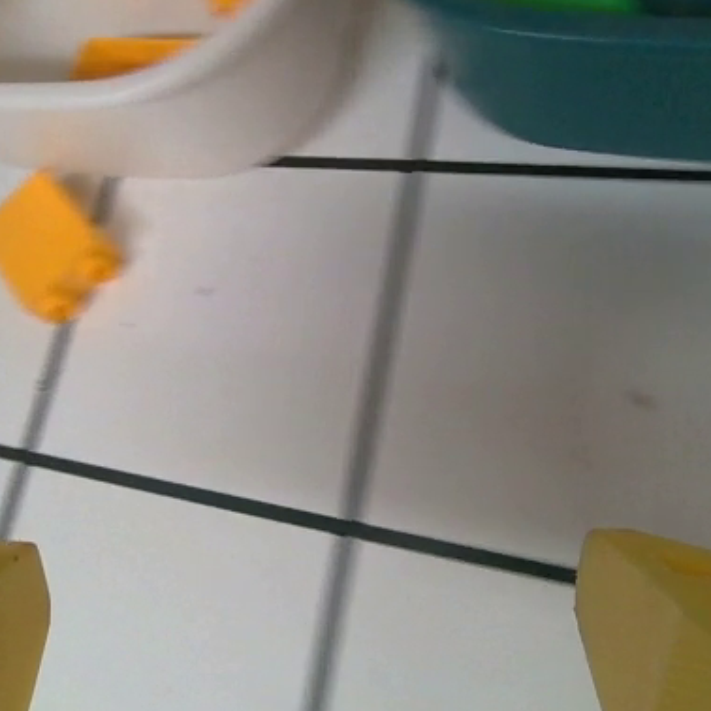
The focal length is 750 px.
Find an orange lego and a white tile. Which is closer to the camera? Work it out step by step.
Orange lego: at (49, 247), depth ≈ 22.2 cm
White tile: at (537, 369), depth ≈ 18.0 cm
Depths: 18.0 < 22.2
Answer: white tile
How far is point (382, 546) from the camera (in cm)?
17.7
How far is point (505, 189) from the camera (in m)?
0.198
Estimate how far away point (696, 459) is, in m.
0.162
